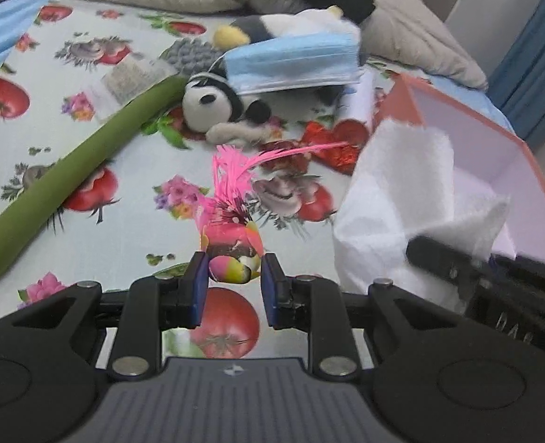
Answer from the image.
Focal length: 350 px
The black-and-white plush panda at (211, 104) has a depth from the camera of 37.8 centimetres.
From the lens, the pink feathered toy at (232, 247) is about 15.8 centimetres away.
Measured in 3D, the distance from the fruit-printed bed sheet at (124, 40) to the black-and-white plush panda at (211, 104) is 24.2 centimetres.
